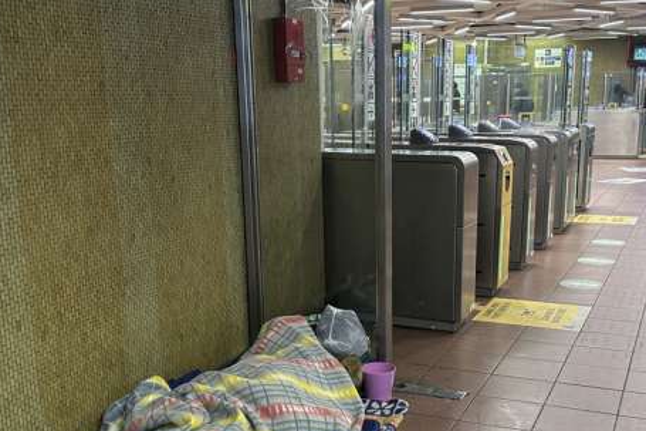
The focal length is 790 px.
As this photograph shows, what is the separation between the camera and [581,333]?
4219 millimetres

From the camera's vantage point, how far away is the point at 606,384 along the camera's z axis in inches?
136

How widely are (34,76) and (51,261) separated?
59cm

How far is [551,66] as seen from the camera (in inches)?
391

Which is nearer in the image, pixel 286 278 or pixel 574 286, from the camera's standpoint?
pixel 286 278

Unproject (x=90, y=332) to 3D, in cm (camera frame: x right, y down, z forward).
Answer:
(-82, 41, 280)

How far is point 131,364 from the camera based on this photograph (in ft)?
9.91

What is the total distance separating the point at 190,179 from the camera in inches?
131

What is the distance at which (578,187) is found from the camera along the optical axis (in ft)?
27.8

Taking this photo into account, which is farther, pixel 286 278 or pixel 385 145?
pixel 286 278

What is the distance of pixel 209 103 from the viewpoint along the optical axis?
3439 millimetres

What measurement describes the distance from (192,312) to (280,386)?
649mm

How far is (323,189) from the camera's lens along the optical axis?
14.5ft

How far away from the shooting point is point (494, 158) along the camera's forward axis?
4749 millimetres

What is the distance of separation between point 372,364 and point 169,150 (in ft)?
4.11

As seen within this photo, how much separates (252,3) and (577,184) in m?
5.57

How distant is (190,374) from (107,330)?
57 cm

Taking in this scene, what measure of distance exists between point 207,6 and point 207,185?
75 cm

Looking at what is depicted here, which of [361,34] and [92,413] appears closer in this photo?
[92,413]

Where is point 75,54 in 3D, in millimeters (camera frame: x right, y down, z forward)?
(-821, -531, 2736)

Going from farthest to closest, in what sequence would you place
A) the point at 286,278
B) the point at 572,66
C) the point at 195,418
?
the point at 572,66 → the point at 286,278 → the point at 195,418

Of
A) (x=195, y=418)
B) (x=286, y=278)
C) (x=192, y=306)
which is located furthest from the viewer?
(x=286, y=278)

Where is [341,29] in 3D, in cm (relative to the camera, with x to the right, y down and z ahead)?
(11, -108, 468)
